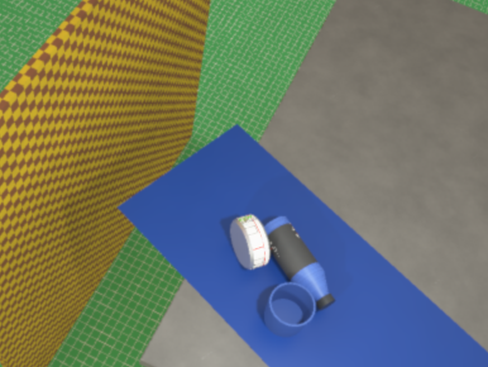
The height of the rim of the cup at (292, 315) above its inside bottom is 5.4 centimeters.
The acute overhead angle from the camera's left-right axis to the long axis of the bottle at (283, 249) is 58 degrees.
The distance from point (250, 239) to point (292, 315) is 14.3 centimeters.
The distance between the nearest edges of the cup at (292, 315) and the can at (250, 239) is 4.8 centimeters.
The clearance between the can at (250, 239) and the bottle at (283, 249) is 1.1 centimeters.
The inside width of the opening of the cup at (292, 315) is 6.6 centimeters.
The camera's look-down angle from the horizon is 56 degrees.
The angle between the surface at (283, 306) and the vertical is 89 degrees.
